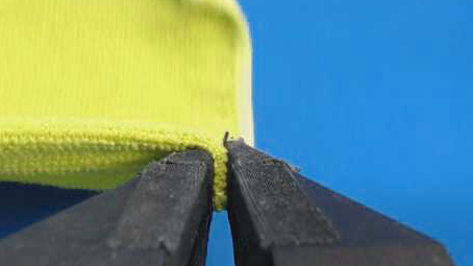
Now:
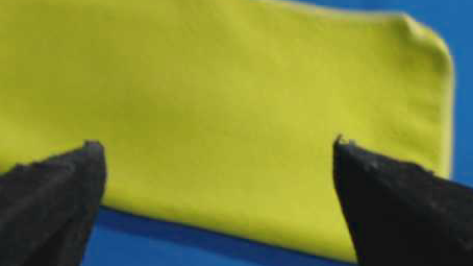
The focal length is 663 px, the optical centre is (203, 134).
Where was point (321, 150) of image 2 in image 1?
hidden
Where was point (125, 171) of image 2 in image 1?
out of view
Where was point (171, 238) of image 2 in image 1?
out of view
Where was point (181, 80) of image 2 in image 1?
out of view
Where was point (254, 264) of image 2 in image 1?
out of view
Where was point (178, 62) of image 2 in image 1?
out of view
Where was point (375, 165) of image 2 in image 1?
on the gripper
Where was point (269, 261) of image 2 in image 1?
out of view
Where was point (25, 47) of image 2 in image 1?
out of view
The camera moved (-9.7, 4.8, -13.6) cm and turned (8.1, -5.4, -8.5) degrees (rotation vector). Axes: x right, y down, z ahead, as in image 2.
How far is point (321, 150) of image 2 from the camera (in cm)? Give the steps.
Match in image 1: hidden, so can't triangulate
Estimated depth ≈ 32.7 cm
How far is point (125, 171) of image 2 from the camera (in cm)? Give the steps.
Match in image 1: out of view, so can't triangulate
Estimated depth ≈ 31.0 cm
